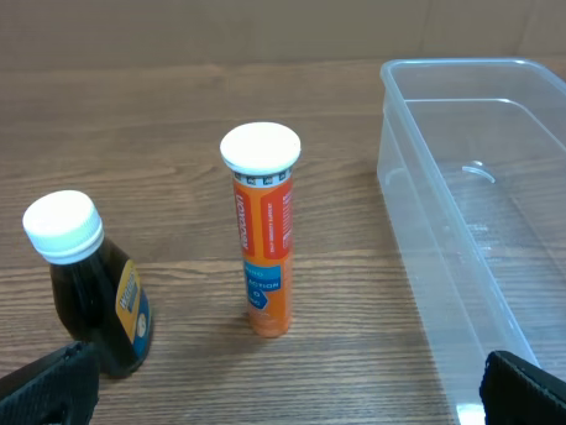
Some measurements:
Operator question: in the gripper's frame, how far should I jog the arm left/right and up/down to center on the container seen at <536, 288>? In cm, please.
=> right: 17.5 centimeters, down: 9.3 centimeters
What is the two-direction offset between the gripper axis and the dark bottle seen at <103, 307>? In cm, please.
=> left: 9.1 centimeters, down: 5.1 centimeters
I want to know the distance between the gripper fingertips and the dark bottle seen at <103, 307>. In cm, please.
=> 13.6 centimeters
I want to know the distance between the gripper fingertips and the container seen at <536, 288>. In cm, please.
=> 25.6 centimeters
